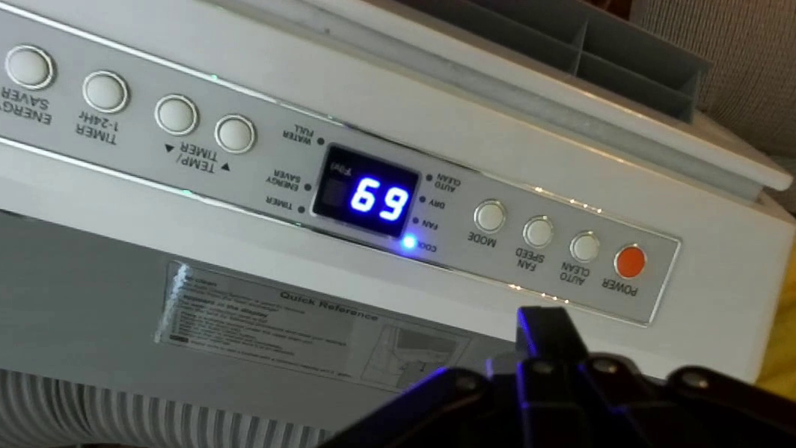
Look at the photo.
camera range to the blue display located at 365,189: 24.2 centimetres.
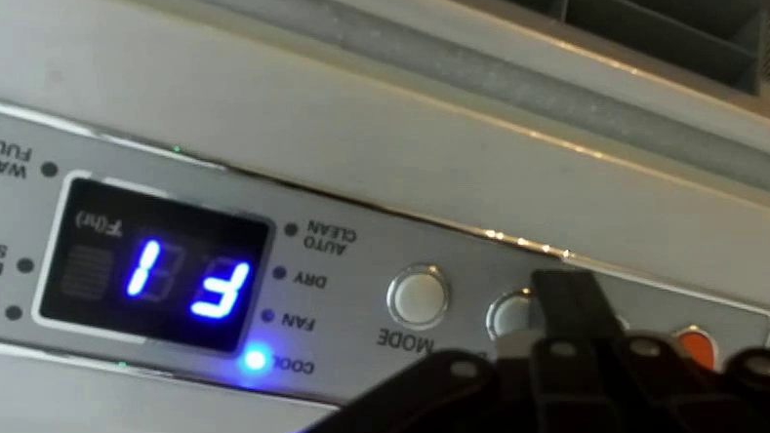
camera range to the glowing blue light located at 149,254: 15.1 centimetres.
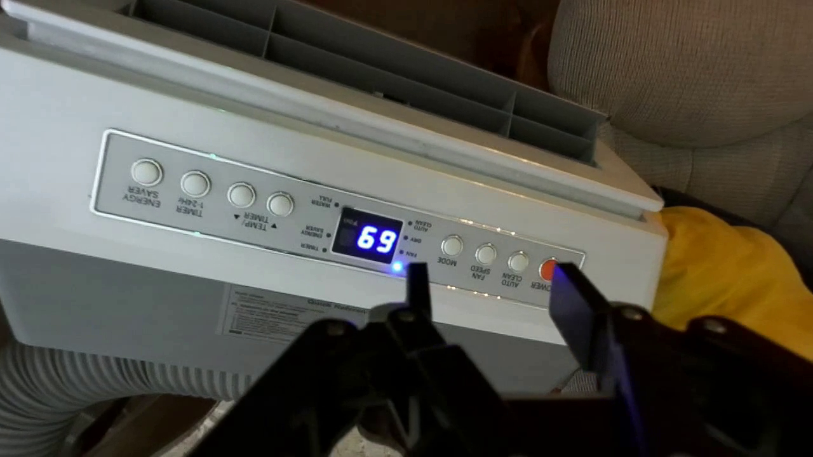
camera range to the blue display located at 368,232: 30.0 centimetres.
